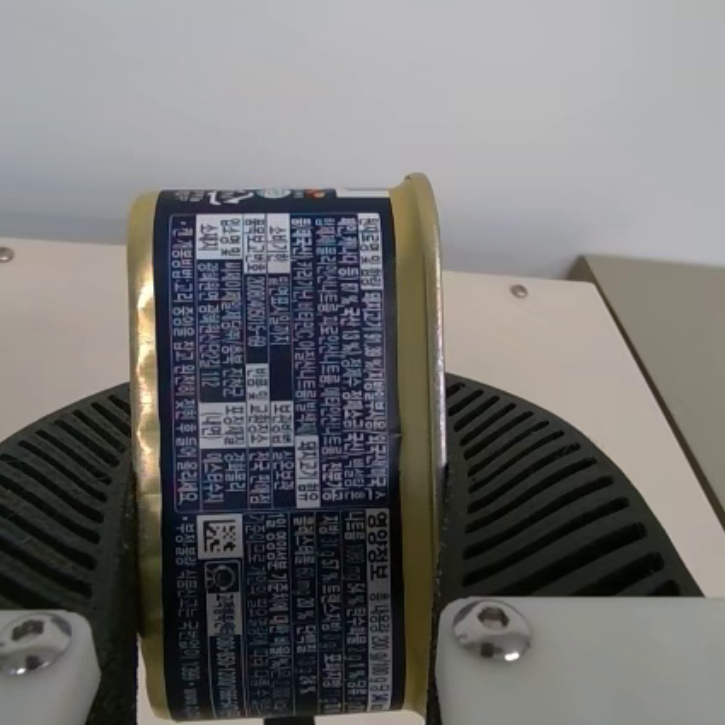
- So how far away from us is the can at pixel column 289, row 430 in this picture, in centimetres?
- 9.3 centimetres
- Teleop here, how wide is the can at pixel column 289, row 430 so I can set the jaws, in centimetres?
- 4.4 centimetres
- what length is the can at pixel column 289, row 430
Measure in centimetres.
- 7.5 centimetres
